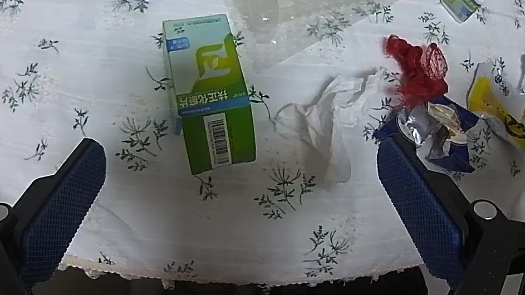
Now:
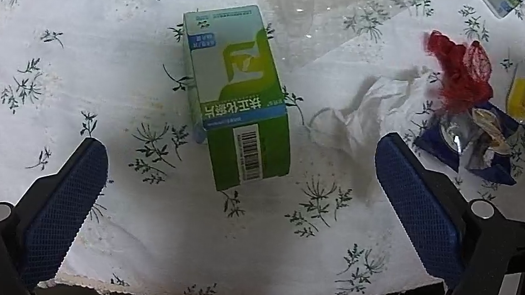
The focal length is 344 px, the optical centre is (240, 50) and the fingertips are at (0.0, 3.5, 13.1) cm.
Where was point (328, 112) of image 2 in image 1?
[291, 107]
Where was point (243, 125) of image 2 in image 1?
[212, 113]
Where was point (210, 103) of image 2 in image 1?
[184, 95]
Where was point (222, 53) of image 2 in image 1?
[195, 54]
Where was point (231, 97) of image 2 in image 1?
[202, 90]
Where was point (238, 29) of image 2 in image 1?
[208, 34]
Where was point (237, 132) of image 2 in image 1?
[207, 120]
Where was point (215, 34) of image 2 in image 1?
[189, 38]
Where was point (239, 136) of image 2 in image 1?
[209, 123]
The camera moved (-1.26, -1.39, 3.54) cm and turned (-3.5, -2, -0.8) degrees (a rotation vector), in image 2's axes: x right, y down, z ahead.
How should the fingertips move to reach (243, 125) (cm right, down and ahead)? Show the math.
Same point in image 1: (212, 113)
Lens distortion: small
Without the rotation = (212, 113) rotated by (3.5, 2, 0.8) degrees = (224, 91)
Shift in y = 91 - 125 = -34 px
Pixels from centre = 91 - 50 = 41 px
Depth = (focal length * move down - pixels from centre * move ahead) / shift = (344 * (-1.39) - 41 * 3.54) / (-34) = (-478.16 - 145.14) / (-34) = -623.3 / (-34) = 18.3 cm
Right of the camera = (x - centre x) * depth / focal length = (243 - 240) * 18.3 / 344 = 0.2 cm
Down from the camera = (y - centre y) * depth / focal length = (125 - 50) * 18.3 / 344 = 4.0 cm
Offset = (right, down, depth) - fingertips = (0.2, 4.0, 18.3) - (0.0, 3.5, 13.1) = (0.2, 0.5, 5.2) cm
Between the fingers? no
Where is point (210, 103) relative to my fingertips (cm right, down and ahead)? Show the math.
Same point in image 1: (184, 95)
Lens distortion: small
Without the rotation = (184, 95) rotated by (3.5, 2, 0.8) degrees = (196, 73)
Shift in y = 73 - 103 = -30 px
Pixels from centre = 73 - 50 = 23 px
Depth = (focal length * move down - pixels from centre * move ahead) / shift = (344 * (-1.39) - 23 * 3.54) / (-30) = (-478.16 - 81.42) / (-30) = -559.58 / (-30) = 18.7 cm
Right of the camera = (x - centre x) * depth / focal length = (210 - 240) * 18.7 / 344 = -1.6 cm
Down from the camera = (y - centre y) * depth / focal length = (103 - 50) * 18.7 / 344 = 2.9 cm
Offset = (right, down, depth) - fingertips = (-1.6, 2.9, 18.7) - (0.0, 3.5, 13.1) = (-1.6, -0.6, 5.6) cm
Between the fingers? no
